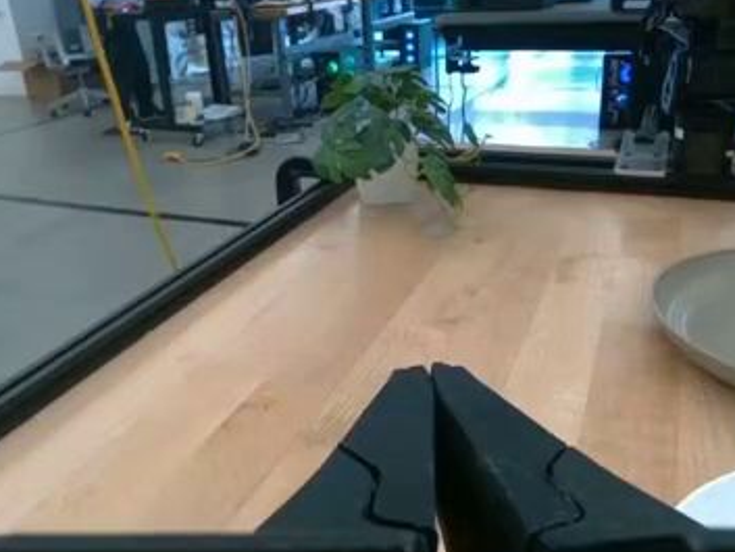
Estimate the depth separation of the spot at 73,63 relative to the spot at 540,282.
A: 365.7 cm
B: 170.8 cm
C: 37.3 cm
D: 79.8 cm
A: 365.7 cm

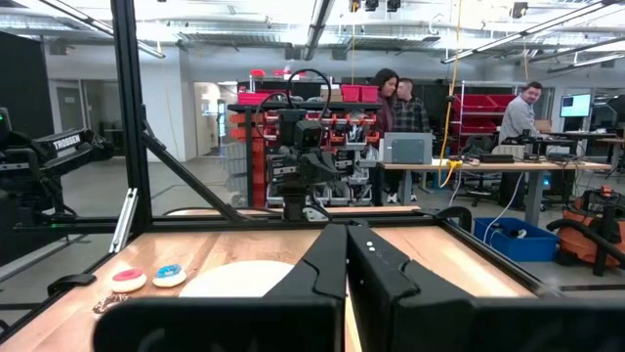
Estimate the depth separation of the spot at 596,42 relative to the spot at 450,161.
A: 1087.4 cm
B: 244.5 cm
C: 115.9 cm
D: 515.6 cm
B: 244.5 cm

